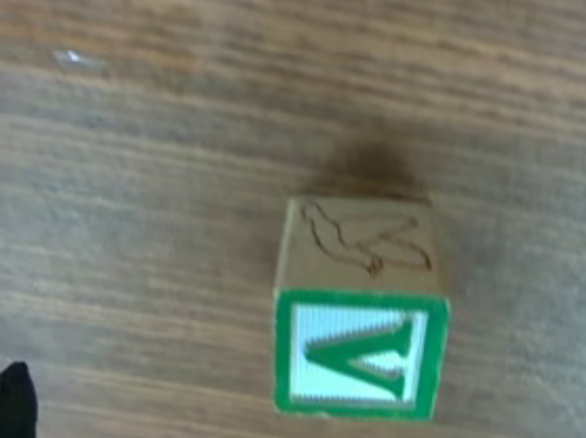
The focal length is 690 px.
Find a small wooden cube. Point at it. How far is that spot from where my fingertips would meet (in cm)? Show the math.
Where the fingertips would meet: pixel (363, 409), depth ≈ 9.5 cm
Small wooden cube: pixel (363, 306), depth ≈ 11.4 cm
Ahead = object depth - fingertip depth = 11.4 - 9.5 = 1.9 cm
Right of the fingertips ≈ 0.0 cm
Down from the fingertips ≈ -1.0 cm
Total distance = √(ahead² + right² + down²) = √(1.9² + 0.0² + (-1.0)²) = 2.1 cm
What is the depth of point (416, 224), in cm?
13.1
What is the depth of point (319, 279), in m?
0.115
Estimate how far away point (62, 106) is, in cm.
13.0
